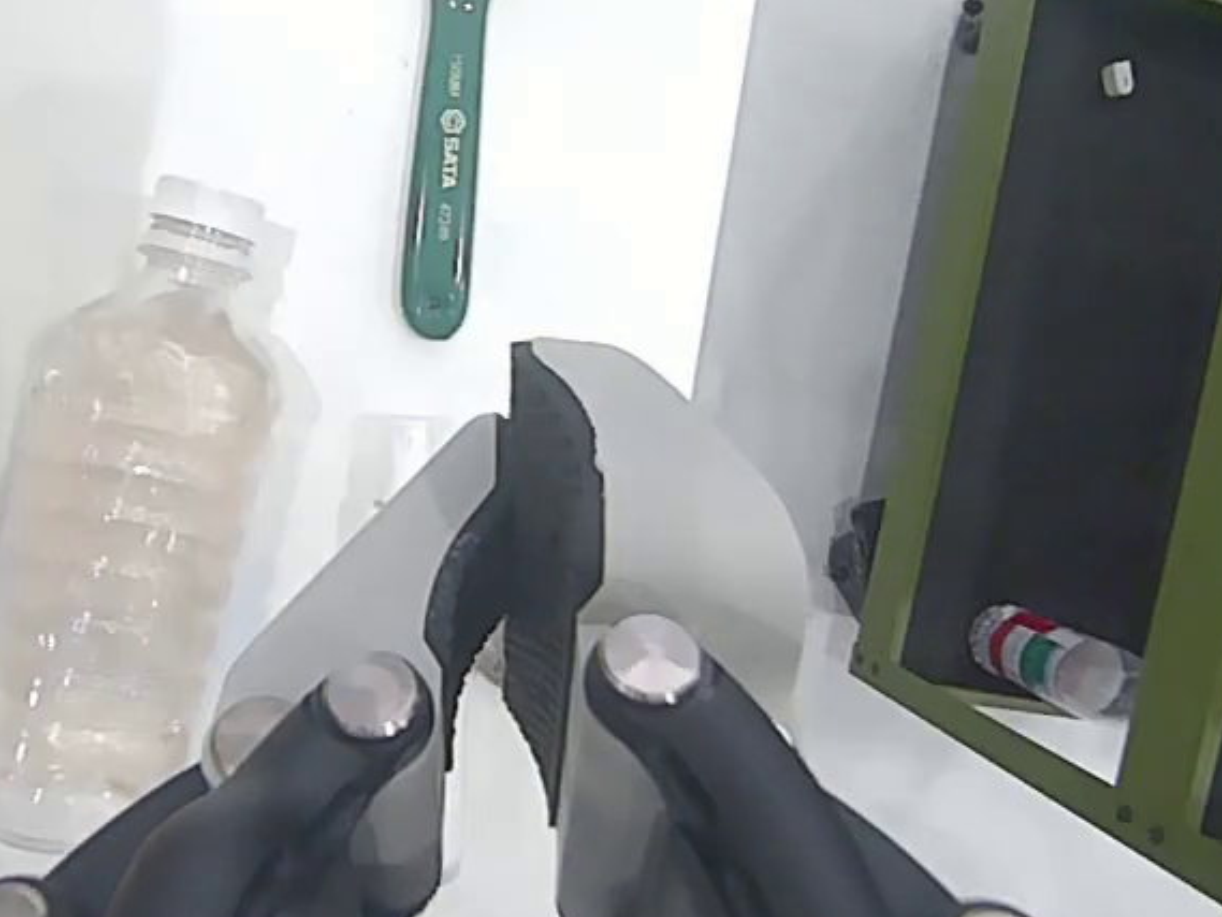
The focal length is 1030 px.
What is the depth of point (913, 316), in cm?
100.6
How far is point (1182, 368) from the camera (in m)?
0.941
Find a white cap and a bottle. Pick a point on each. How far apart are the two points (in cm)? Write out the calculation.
White cap: at (194, 222), depth ≈ 31.6 cm
Bottle: at (147, 411), depth ≈ 32.0 cm
Gap in the image plane ≈ 6.0 cm
Depth gap = 32.0 − 31.6 = 0.4 cm
Total distance = √(gap in the image plane² + depth gap²) = √(6.0² + 0.4²) = 6.0 cm
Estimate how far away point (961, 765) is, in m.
1.057
